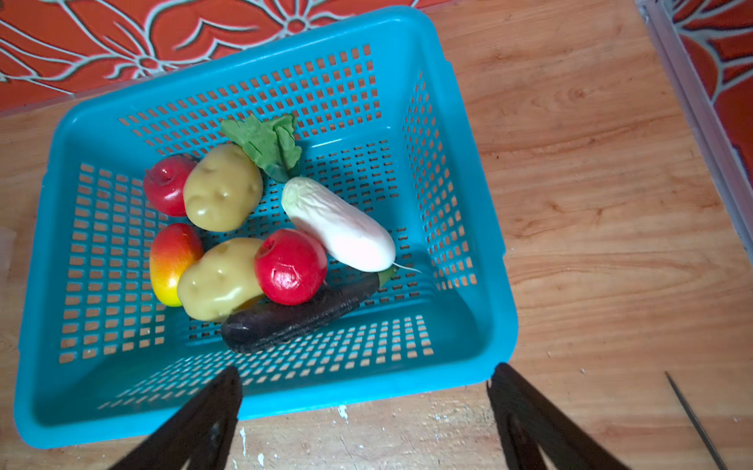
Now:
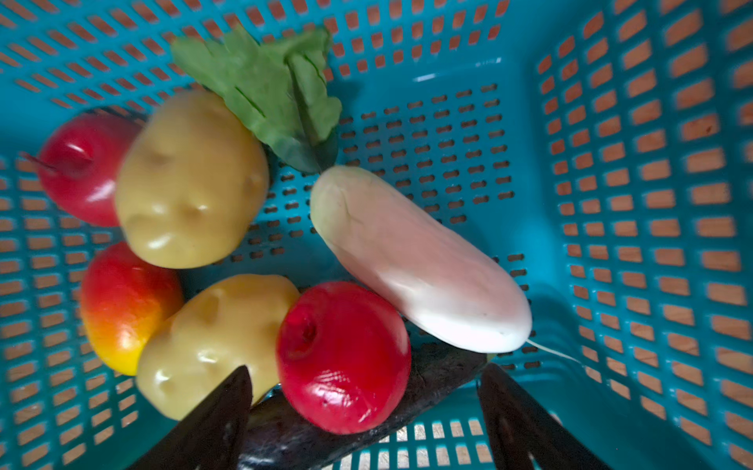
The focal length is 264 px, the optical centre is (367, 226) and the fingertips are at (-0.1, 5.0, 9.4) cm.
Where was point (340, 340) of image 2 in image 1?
[285, 247]
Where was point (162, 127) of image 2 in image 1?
[210, 158]
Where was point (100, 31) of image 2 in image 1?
[192, 118]
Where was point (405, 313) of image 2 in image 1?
[326, 247]
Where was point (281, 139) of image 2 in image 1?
[269, 165]
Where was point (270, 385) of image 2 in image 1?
[251, 295]
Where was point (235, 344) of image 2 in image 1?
[234, 265]
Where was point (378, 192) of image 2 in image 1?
[314, 186]
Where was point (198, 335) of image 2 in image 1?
[215, 259]
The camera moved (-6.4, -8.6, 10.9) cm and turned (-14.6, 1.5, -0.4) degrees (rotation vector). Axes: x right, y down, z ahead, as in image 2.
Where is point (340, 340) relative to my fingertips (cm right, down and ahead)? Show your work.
Match in image 1: (285, 247)
Lens distortion: small
Without the rotation = (285, 247) rotated by (14.6, -1.5, 0.4) degrees = (276, 178)
Disparity in y = 178 − 340 = -162 px
Pixels from centre = 178 − 226 = -48 px
Depth = (focal length × move down − pixels from centre × move ahead) / disparity = (264 × (-8.6) − (-48) × 10.9) / (-162) = (-2270.4 − (-523.2)) / (-162) = -1747.2 / (-162) = 10.8 cm
Right of the camera ≈ -1.1 cm
Down from the camera ≈ 4.4 cm
From the fingertips = (right, down, depth) − fingertips = (-1.1, 4.4, 10.8) − (-0.1, 5.0, 9.4) = (-1.0, -0.6, 1.4) cm
Between the fingers? no
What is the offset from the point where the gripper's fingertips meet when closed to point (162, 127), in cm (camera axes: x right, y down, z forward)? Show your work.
Match in image 1: (210, 158)
Lens distortion: small
Without the rotation = (210, 158) rotated by (14.6, -1.5, 0.4) degrees = (183, 76)
Disparity in y = 76 − 127 = -51 px
Pixels from centre = 76 − 226 = -150 px
Depth = (focal length × move down − pixels from centre × move ahead) / disparity = (264 × (-8.6) − (-150) × 10.9) / (-51) = (-2270.4 − (-1635)) / (-51) = -635.4 / (-51) = 12.5 cm
Right of the camera ≈ -9.7 cm
Down from the camera ≈ -4.4 cm
From the fingertips = (right, down, depth) − fingertips = (-9.7, -4.4, 12.5) − (-0.1, 5.0, 9.4) = (-9.6, -9.4, 3.1) cm
Between the fingers? no
